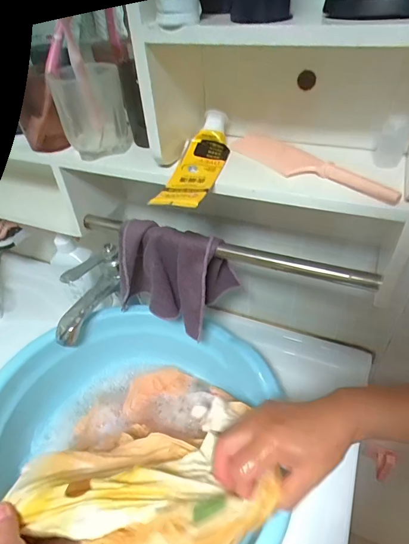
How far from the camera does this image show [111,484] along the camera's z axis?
0.339 metres

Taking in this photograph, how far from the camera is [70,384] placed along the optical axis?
57.5 centimetres

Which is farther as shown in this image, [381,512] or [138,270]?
[381,512]

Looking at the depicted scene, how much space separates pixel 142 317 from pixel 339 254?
1.015ft

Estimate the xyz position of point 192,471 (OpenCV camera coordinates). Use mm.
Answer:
(-12, 205, 365)

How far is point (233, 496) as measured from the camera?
1.027ft

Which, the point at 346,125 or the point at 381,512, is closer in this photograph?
the point at 346,125

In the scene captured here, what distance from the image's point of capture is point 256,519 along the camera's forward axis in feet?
0.994

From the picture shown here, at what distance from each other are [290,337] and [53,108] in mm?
478

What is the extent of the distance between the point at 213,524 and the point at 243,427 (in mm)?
82

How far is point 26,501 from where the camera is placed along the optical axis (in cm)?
32.8

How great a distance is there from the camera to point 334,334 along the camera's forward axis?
1.911 feet

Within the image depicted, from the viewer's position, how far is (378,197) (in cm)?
30.1

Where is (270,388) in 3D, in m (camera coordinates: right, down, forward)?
(0.092, 0.164, 0.496)

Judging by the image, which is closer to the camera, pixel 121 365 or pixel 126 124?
pixel 126 124

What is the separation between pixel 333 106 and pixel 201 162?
14.1 cm

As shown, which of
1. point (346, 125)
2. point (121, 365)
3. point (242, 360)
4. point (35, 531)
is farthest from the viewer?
point (121, 365)

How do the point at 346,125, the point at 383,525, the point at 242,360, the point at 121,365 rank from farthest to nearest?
the point at 383,525 > the point at 121,365 > the point at 242,360 > the point at 346,125

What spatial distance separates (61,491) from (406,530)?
43.84 inches

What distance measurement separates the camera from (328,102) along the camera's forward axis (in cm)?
34.5

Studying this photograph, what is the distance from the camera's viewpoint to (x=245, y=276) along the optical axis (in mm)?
568

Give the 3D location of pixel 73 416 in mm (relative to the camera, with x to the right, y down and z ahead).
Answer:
(-209, 231, 567)

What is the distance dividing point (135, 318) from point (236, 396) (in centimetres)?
20.0
